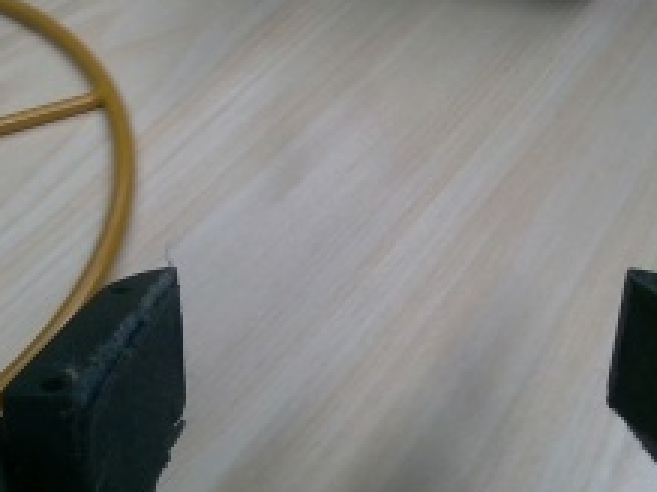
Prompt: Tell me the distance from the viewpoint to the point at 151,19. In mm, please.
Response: 198 mm

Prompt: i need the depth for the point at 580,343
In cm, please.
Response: 15.2 cm

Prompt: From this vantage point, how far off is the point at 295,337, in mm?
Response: 146 mm

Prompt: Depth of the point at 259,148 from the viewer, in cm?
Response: 17.5 cm

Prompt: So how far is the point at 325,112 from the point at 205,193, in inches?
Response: 1.7 in

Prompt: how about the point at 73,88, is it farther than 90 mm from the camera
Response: Yes

